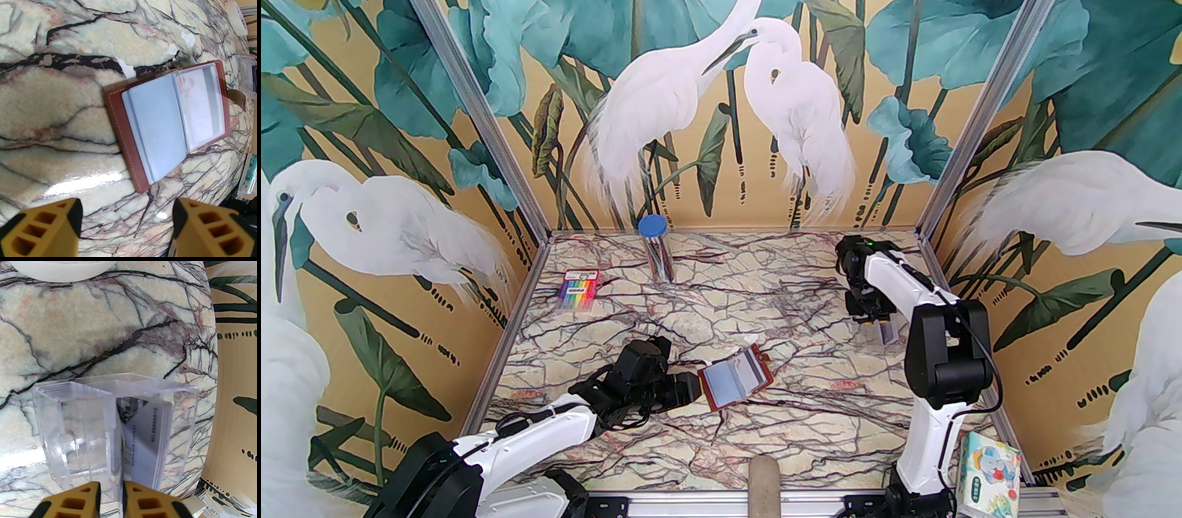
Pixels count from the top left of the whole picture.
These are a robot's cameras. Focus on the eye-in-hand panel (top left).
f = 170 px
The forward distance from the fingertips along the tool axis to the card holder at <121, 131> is 2.2 in.
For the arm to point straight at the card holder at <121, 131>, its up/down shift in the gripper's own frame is 0.6 in up.
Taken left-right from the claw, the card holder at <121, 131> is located 0.1 in right.
